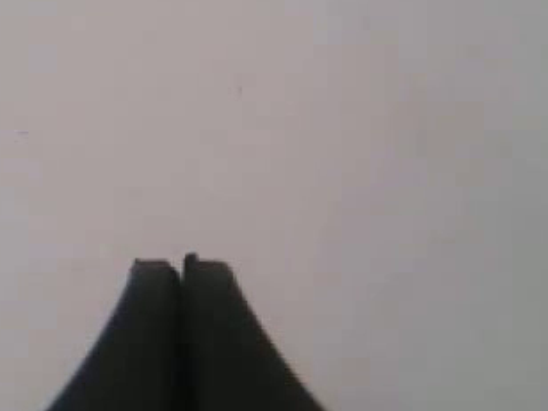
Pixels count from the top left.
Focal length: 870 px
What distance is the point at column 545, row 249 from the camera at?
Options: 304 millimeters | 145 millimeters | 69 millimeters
304 millimeters
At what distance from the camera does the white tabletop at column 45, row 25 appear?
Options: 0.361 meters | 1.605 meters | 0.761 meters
0.361 meters
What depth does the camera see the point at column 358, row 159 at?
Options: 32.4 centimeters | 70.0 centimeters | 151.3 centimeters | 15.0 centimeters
32.4 centimeters
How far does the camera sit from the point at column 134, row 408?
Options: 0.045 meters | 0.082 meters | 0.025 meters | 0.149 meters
0.082 meters
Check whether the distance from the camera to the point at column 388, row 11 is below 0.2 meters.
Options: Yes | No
No
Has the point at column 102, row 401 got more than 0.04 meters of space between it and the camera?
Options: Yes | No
Yes
